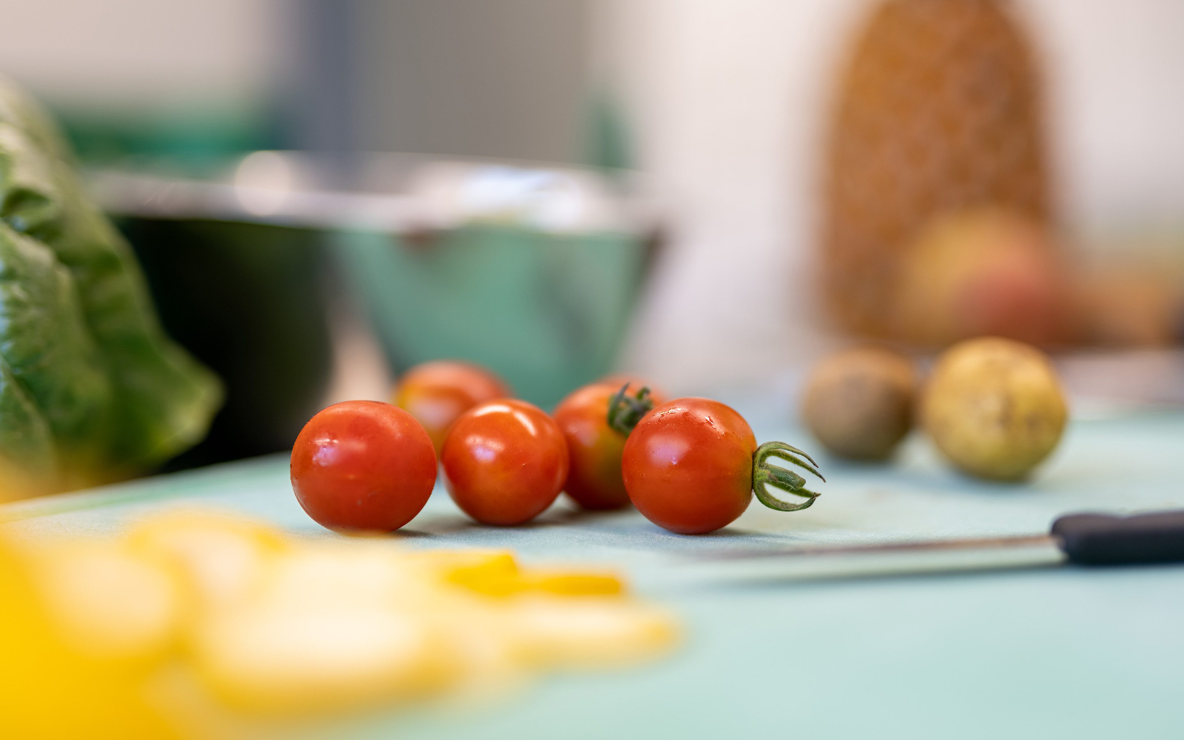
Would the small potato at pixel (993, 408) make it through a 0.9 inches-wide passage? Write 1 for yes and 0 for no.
0
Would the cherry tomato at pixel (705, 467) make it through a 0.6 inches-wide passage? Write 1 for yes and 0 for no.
0
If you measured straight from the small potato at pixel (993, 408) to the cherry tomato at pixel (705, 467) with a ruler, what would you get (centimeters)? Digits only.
11.8
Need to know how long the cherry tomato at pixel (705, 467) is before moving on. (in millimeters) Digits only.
46
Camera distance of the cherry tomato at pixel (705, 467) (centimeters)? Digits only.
34.9
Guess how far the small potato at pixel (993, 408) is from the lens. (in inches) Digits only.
16.9
